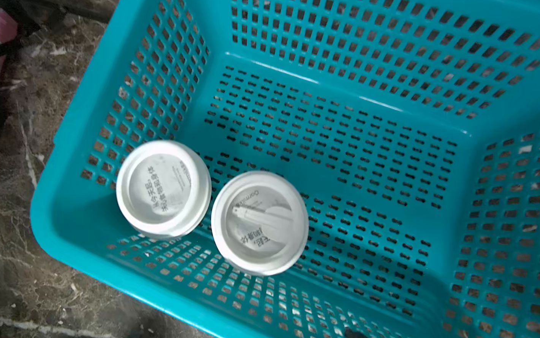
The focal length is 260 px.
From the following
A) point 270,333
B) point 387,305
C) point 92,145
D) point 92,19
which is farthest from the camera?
point 92,19

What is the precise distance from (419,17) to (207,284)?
24.2 centimetres

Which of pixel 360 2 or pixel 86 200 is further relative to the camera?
pixel 360 2

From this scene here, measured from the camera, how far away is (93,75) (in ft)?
0.571

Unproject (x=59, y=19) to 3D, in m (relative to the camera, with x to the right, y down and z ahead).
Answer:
(-0.232, -0.151, 0.272)

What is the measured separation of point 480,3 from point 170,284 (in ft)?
0.882

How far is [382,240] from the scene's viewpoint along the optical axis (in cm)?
25.5

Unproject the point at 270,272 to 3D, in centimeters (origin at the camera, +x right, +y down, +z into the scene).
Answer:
(0.0, 6.8, 17.5)

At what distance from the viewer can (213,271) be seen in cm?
19.0

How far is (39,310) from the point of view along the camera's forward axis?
0.224 metres

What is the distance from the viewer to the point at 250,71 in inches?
11.61

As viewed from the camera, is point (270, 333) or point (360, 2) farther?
point (360, 2)

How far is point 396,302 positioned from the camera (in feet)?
0.794

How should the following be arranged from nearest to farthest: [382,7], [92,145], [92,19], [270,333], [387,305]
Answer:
1. [270,333]
2. [92,145]
3. [382,7]
4. [387,305]
5. [92,19]

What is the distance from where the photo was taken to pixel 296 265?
0.248 m

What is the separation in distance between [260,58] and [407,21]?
13.6cm

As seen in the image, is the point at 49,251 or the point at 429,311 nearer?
the point at 49,251

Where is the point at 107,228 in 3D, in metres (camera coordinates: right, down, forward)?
(-0.123, 0.042, 0.178)

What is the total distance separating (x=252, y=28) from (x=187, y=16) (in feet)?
0.211

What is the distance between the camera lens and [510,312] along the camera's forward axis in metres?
0.191

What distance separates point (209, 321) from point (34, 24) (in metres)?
0.357

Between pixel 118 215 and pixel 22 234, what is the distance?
0.493ft

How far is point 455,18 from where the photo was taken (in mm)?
212
